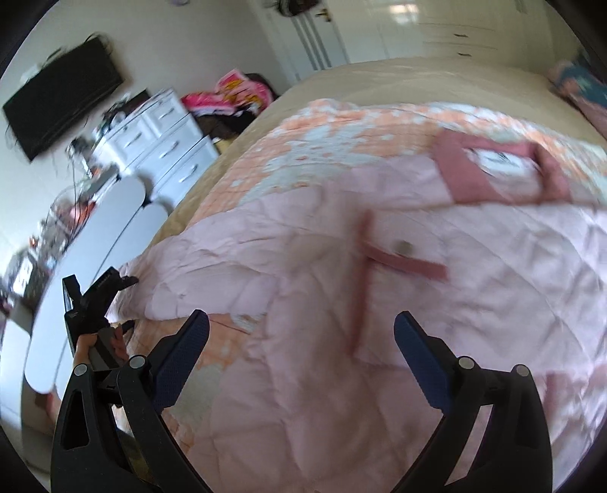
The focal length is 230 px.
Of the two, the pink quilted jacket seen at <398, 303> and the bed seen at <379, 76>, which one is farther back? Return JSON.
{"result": "bed"}

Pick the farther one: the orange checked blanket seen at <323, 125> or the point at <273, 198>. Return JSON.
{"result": "orange checked blanket seen at <323, 125>"}

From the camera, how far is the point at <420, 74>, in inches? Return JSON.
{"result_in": 25.0}

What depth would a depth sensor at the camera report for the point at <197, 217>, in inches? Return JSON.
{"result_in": 16.6}

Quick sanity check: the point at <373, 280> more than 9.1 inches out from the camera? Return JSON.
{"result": false}

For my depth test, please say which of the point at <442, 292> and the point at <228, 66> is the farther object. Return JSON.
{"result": "point at <228, 66>"}

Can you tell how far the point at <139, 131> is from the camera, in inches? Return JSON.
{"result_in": 35.3}

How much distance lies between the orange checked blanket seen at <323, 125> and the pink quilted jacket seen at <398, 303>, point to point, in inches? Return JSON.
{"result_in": 18.6}

